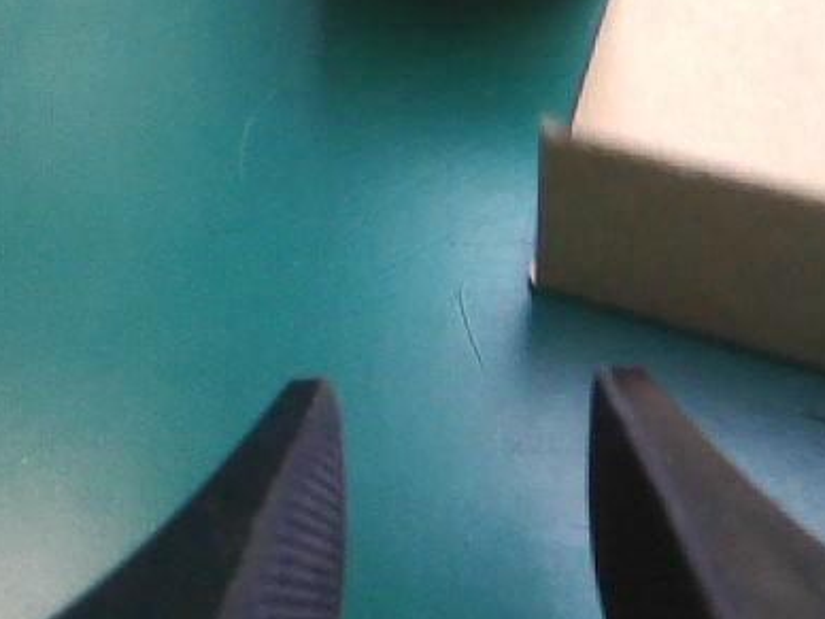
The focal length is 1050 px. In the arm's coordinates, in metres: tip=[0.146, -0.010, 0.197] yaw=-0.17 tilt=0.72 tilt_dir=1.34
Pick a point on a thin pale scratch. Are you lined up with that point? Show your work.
Thin pale scratch: at (460, 290)
Where the gripper would land if lowered straight down: (438, 510)
Offset right in the image: about 0.006 m
Offset up in the image: about 0.051 m
Image right, in the arm's axes = (cos(yaw), sin(yaw)) = (cos(-0.17), sin(-0.17)) = (0.986, -0.169)
Image up, in the arm's axes = (-sin(yaw), cos(yaw)) = (0.169, 0.986)
Move = offset right * image right + offset up * image up = 0.006 * (0.986, -0.169) + 0.051 * (0.169, 0.986) = (0.015, 0.049) m
Target = tip + move = (0.146, -0.010) + (0.015, 0.049) = (0.161, 0.039) m
Length of the move = sqrt(0.015^2 + 0.049^2) = 0.051 m
Lined up (within 0.02 m)? 0.051 >= 0.02, so no
